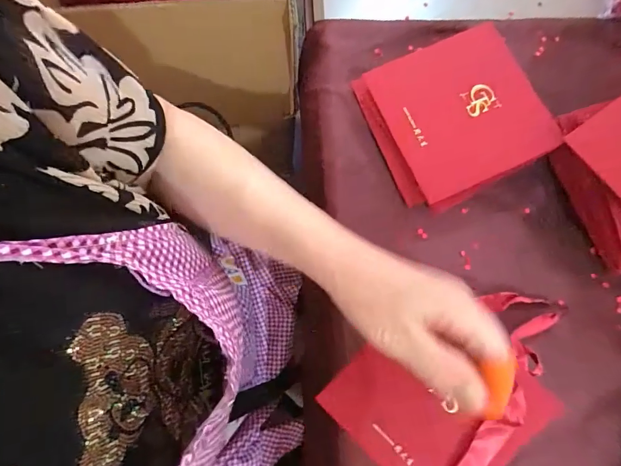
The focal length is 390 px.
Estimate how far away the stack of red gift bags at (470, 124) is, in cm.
37.4
